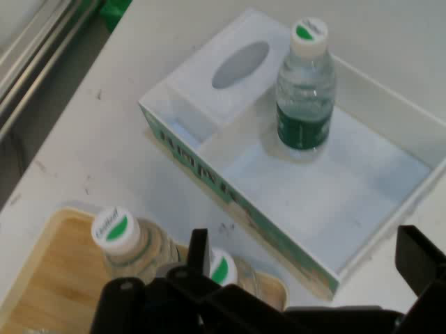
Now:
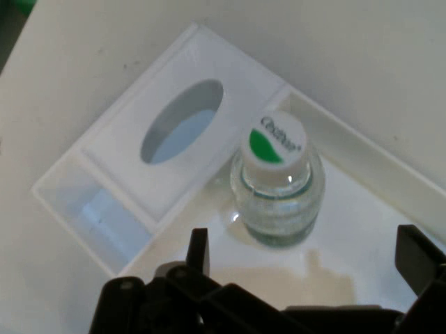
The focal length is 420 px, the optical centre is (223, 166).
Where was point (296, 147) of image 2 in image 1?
[322, 33]
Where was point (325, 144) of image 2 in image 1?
[338, 92]
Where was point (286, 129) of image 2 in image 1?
[316, 24]
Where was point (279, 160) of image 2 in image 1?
[312, 38]
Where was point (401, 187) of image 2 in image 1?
[388, 114]
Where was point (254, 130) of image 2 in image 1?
[298, 25]
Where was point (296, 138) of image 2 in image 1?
[322, 28]
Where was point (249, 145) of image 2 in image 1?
[295, 32]
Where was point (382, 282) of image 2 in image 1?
[374, 183]
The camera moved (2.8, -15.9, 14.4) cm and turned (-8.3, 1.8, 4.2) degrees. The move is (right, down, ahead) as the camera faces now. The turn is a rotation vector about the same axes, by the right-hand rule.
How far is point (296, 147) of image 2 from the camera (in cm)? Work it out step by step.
In image 1: (322, 33)
Lens distortion: small
Corrected for the turn = (322, 33) rotated by (8.3, -1.8, -4.2) degrees = (301, -43)
Disparity in y = -43 - 147 = -190 px
Pixels from centre = -43 - 166 = -209 px
Depth = (focal length * move down - pixels from centre * move ahead) / disparity = (420 * (-15.9) - (-209) * 14.4) / (-190) = (-6678 - (-3009.6)) / (-190) = -3668.4 / (-190) = 19.3 cm
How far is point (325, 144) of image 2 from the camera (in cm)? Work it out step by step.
In image 1: (338, 92)
Lens distortion: small
Corrected for the turn = (338, 92) rotated by (8.3, -1.8, -4.2) degrees = (320, 20)
Disparity in y = 20 - 144 = -124 px
Pixels from centre = 20 - 166 = -146 px
Depth = (focal length * move down - pixels from centre * move ahead) / disparity = (420 * (-15.9) - (-146) * 14.4) / (-124) = (-6678 - (-2102.4)) / (-124) = -4575.6 / (-124) = 36.9 cm
